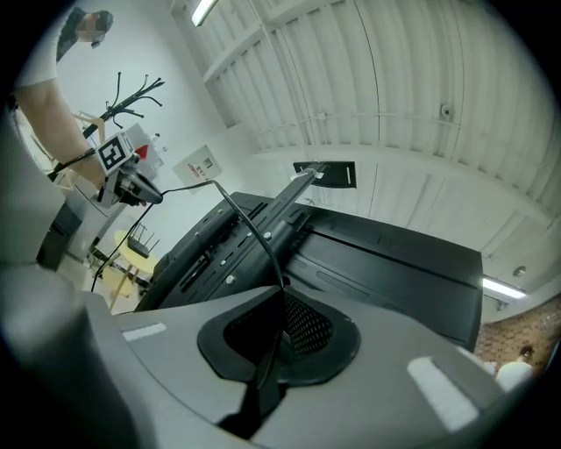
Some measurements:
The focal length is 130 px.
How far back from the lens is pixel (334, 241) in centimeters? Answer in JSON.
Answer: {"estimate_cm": 31.9}
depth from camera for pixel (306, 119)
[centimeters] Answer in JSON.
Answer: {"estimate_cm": 131.5}
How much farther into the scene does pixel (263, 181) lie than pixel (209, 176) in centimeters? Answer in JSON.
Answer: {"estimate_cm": 91.5}
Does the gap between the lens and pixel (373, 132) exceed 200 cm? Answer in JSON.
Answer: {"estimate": false}
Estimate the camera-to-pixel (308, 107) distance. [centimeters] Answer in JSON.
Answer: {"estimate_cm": 118.4}
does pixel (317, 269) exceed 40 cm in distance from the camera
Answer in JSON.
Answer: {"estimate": false}
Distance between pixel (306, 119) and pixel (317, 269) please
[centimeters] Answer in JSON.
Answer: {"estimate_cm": 171.8}
